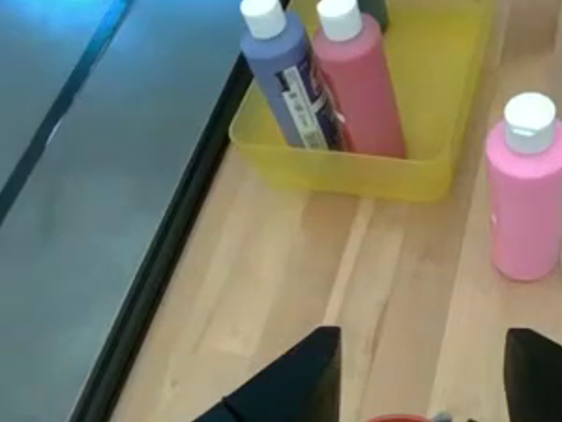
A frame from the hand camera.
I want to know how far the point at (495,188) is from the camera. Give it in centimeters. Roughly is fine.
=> 36 cm
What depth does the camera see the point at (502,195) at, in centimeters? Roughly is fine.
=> 35 cm
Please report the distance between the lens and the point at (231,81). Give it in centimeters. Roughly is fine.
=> 63 cm
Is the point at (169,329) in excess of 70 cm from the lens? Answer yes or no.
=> No
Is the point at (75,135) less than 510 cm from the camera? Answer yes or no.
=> Yes
